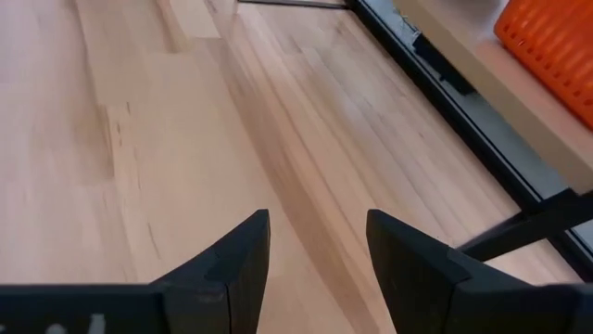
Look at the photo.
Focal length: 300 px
Point 531,73 or point 461,259, farther from camera?
Answer:
point 531,73
Of point 546,76 and point 132,244, which sits deeper in the scene?
Answer:
point 132,244
What is the distance between the camera and point 184,217?
Answer:
21.7 cm
Estimate how far point 531,73 lies from point 461,259 in the physical scene.
Answer:
16.6 cm
How far does point 548,122 lie from the point of view of this shot?
Answer:
15.0 cm
please estimate depth for point 465,73
Answer:
17.6 cm
